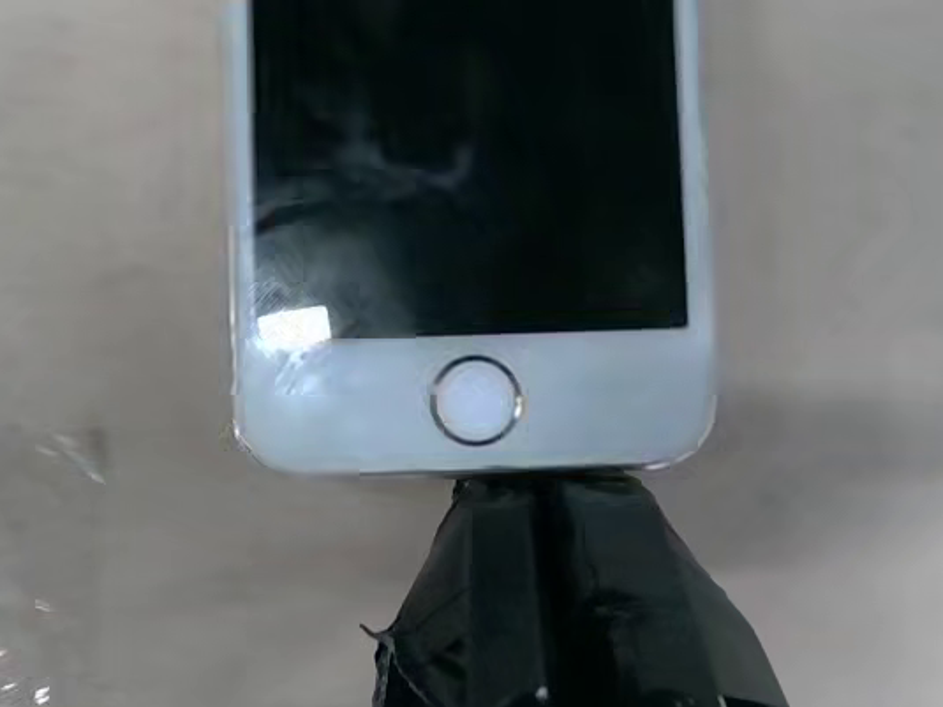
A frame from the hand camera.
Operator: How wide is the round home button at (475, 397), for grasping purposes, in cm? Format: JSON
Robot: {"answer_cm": 1.0}
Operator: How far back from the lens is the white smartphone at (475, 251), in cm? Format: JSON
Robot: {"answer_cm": 8.0}
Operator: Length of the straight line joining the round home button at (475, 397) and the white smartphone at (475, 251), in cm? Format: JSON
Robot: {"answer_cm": 1.7}
